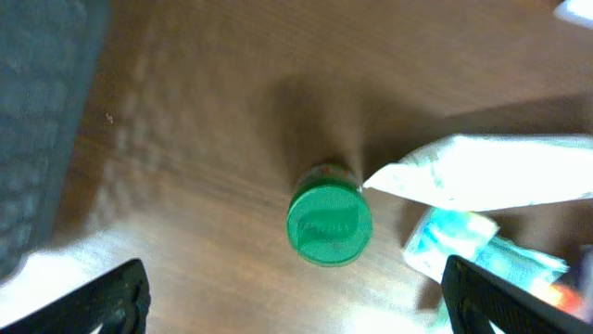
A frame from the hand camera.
side shift to align with the green round lid (mm) = 25 right
fingertip plane to the green round lid (mm) = 117
